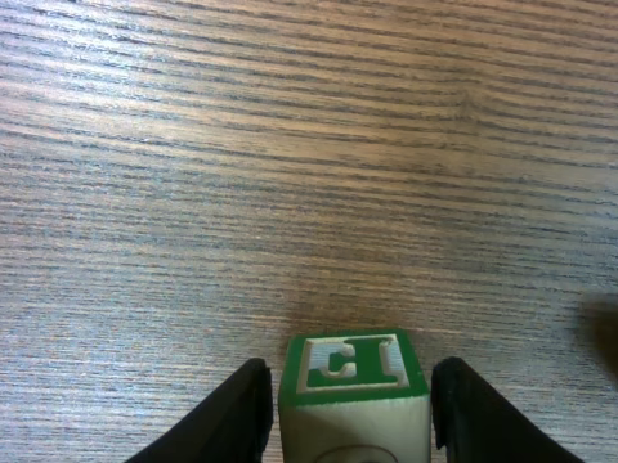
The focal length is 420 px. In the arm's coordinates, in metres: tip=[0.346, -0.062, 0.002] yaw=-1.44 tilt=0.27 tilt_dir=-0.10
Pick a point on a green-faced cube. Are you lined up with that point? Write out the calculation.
Green-faced cube: pixel (353, 398)
Going straight down, the gripper lands at: (355, 380)
Gap right in the image ≈ -0.001 m
Gap up in the image ≈ 0.006 m (measured parallel to the ground, though from here the point appears below the landing spot)
Image right, in the arm's axes = (cos(yaw), sin(yaw)) = (cos(-1.44), sin(-1.44)) = (0.130, -0.991)
Image up, in the arm's axes = (-sin(yaw), cos(yaw)) = (0.991, 0.130)
Move = gap right × image right + gap up × image up = -0.001 × (0.130, -0.991) + 0.006 × (0.991, 0.130) = (0.006, 0.002) m
Goal = tip + move = (0.346, -0.062) + (0.006, 0.002) = (0.352, -0.060) m
Length of the move = √(0.006² + 0.002²) = 0.006 m
Lined up (within 0.02 m)? 0.006 < 0.02, so yes
